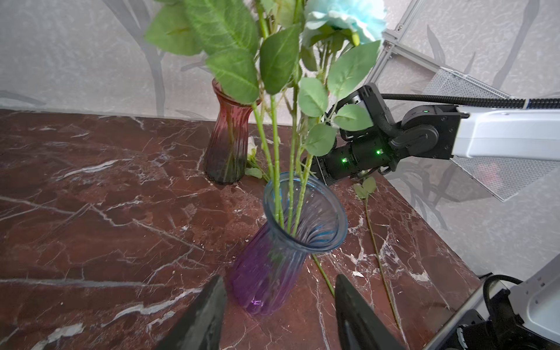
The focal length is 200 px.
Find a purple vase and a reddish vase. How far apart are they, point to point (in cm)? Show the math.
Purple vase: pixel (269, 263), depth ≈ 26.0 cm
Reddish vase: pixel (226, 152), depth ≈ 44.3 cm
Gap across the image ≈ 18.9 cm
Depth gap = 44.3 - 26.0 = 18.3 cm
Distance = √(gap across the image² + depth gap²) = √(18.9² + 18.3²) = 26.3 cm
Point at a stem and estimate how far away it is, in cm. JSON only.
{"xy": [389, 295], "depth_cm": 43.0}
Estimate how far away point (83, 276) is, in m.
0.289
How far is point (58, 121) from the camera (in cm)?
45.8
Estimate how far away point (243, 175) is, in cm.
53.9
